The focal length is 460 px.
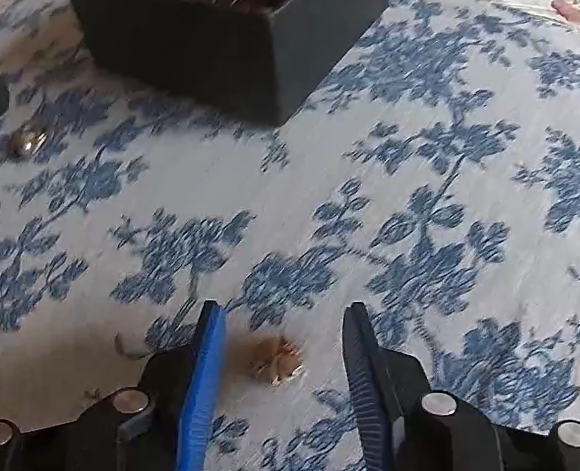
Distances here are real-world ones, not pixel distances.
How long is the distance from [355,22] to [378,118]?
2.35 inches

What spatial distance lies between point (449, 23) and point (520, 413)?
0.217m

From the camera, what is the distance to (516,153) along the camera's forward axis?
0.584 feet

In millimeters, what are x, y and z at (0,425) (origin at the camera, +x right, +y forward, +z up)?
(-53, 67, -36)

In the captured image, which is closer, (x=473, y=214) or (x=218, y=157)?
(x=473, y=214)

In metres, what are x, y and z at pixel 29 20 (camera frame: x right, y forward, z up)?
(-0.206, 0.286, 0.166)

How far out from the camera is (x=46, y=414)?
0.127 meters

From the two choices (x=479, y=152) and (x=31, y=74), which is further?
(x=31, y=74)

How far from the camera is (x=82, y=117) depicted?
0.208 m

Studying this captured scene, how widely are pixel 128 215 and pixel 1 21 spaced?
27.8cm

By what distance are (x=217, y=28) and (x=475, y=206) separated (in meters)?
0.120

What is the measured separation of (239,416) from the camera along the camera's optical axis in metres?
0.127

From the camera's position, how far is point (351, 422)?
0.408 ft

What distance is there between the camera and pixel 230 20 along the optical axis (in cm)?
15.4

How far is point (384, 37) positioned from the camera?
23.0 cm

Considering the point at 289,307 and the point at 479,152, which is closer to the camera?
the point at 289,307

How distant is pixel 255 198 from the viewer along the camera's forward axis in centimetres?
17.3

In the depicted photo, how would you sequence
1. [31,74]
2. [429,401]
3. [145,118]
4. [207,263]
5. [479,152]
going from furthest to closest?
[31,74] > [145,118] > [479,152] > [207,263] > [429,401]

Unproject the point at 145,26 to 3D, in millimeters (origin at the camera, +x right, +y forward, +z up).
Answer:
(-64, 180, 92)

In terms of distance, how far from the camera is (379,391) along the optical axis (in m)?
0.081

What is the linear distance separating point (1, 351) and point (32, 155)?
0.101m

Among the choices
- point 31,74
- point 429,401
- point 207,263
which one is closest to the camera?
point 429,401
